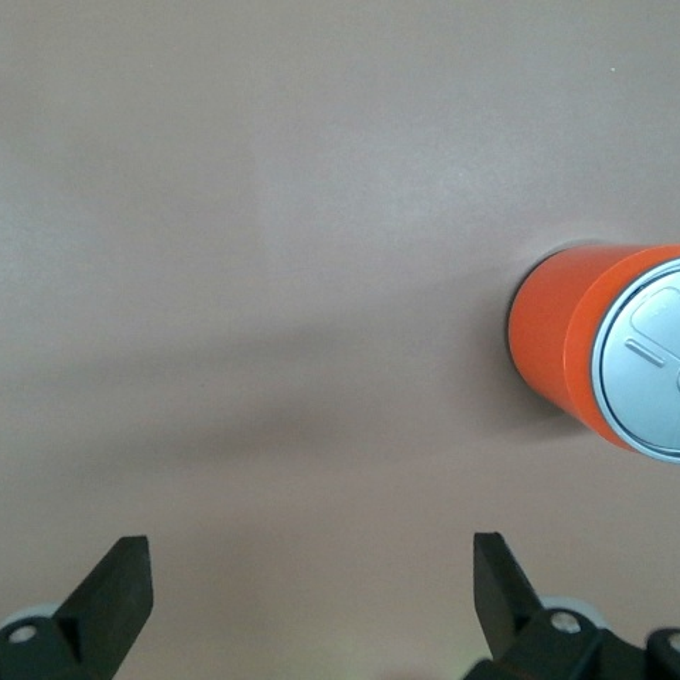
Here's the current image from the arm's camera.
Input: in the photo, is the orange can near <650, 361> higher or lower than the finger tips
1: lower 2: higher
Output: 2
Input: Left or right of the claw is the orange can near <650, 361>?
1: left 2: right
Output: 2
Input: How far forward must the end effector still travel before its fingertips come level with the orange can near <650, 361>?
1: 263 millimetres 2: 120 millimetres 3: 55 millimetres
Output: 1
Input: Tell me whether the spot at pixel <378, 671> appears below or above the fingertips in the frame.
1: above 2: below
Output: 2
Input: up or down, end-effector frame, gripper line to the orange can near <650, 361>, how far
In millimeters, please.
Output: 14 millimetres up
